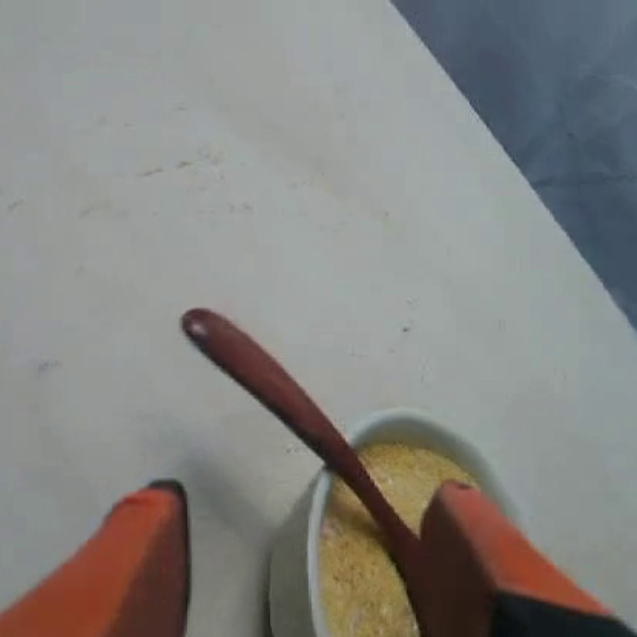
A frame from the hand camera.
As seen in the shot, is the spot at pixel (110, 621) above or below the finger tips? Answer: Below.
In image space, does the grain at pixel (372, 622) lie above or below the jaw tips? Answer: Below.
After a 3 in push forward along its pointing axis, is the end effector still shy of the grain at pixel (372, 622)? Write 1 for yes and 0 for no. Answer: 1
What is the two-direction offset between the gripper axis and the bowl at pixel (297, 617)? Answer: Left: 0.2 in, then down: 3.7 in.
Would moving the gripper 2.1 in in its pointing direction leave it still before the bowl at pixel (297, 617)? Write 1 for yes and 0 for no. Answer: 1
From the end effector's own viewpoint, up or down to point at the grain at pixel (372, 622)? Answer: Down.
